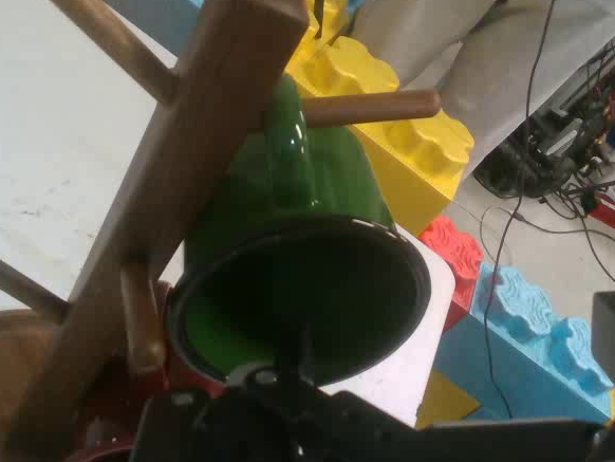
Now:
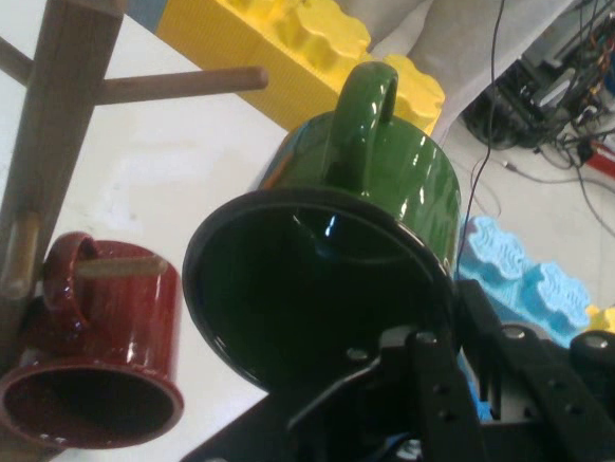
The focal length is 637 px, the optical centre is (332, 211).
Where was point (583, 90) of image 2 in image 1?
[589, 140]
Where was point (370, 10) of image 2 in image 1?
[399, 53]
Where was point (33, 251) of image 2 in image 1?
[154, 305]
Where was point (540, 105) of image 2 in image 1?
[547, 154]
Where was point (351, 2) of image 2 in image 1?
[379, 45]
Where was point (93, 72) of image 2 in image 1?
[257, 92]
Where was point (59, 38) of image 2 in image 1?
[230, 48]
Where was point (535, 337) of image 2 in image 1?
on the gripper
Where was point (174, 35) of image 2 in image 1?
hidden
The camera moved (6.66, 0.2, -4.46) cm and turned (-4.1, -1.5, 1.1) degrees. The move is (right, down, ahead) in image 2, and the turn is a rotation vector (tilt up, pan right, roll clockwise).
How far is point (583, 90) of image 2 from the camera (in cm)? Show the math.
Same point in image 1: (589, 140)
Lens distortion: small
Corrected for the turn = (589, 140) rotated by (4.1, 1.5, -1.1) degrees = (610, 87)
Parallax in x = 610 - 583 = 27 px
Pixels from centre = 610 - 332 = 278 px
Depth = (focal length × move right - pixels from centre × move ahead) / parallax = (637 × 6.66 - 278 × (-4.46)) / 27 = (4242.42 - (-1239.88)) / 27 = 5482.3 / 27 = 203.0 cm
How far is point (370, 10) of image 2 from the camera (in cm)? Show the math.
Same point in image 1: (399, 53)
Lens distortion: small
Corrected for the turn = (399, 53) rotated by (4.1, 1.5, -1.1) degrees = (414, 2)
Parallax in x = 414 - 370 = 44 px
Pixels from centre = 414 - 332 = 82 px
Depth = (focal length × move right - pixels from centre × move ahead) / parallax = (637 × 6.66 - 82 × (-4.46)) / 44 = (4242.42 - (-365.72)) / 44 = 4608.14 / 44 = 104.7 cm
